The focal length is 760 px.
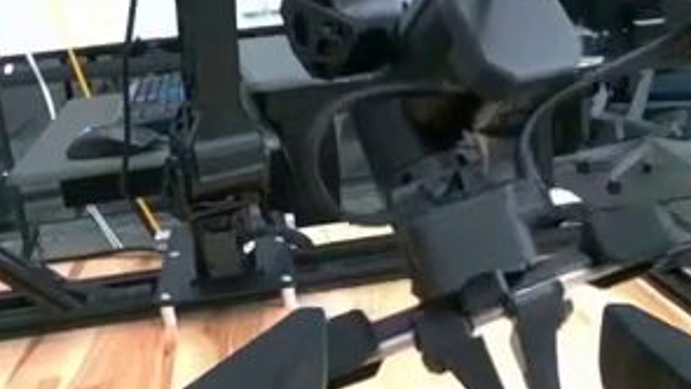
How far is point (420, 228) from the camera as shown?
0.365m

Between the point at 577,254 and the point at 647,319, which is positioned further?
the point at 577,254

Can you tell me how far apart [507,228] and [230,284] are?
0.393 m

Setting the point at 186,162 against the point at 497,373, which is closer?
the point at 497,373

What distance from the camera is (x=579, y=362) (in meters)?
0.544

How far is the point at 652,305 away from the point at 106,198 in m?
0.699

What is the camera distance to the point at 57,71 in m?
2.874

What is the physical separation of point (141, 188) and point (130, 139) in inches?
2.67

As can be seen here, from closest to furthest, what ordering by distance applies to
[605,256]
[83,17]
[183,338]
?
1. [605,256]
2. [183,338]
3. [83,17]

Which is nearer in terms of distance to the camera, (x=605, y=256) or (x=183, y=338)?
(x=605, y=256)

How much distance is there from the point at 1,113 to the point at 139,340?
2.690 metres

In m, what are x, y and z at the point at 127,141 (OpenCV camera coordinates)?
(-0.280, -0.068, 1.009)

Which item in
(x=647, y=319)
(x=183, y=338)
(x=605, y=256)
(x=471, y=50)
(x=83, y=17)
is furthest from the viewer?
(x=83, y=17)

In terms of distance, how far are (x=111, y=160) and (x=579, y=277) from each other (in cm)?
76.8

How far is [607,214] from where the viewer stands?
38.6 cm

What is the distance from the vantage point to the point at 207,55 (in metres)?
0.621

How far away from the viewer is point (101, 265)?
32.02 inches

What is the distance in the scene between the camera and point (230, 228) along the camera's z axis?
0.699 m

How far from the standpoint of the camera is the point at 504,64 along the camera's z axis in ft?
1.113

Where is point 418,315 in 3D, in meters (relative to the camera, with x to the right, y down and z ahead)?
(0.036, 0.058, 0.366)

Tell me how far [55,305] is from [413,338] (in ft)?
1.418

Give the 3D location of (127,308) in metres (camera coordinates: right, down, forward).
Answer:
(-0.192, 0.102, 0.692)

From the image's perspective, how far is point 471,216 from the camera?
1.182 feet
